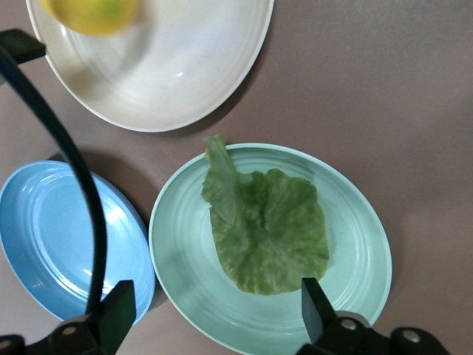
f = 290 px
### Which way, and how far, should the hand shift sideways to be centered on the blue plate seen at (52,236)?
7.9 inches to the left

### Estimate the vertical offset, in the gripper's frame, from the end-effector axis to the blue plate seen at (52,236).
0.9 inches down

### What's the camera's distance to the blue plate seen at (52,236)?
12.7 inches

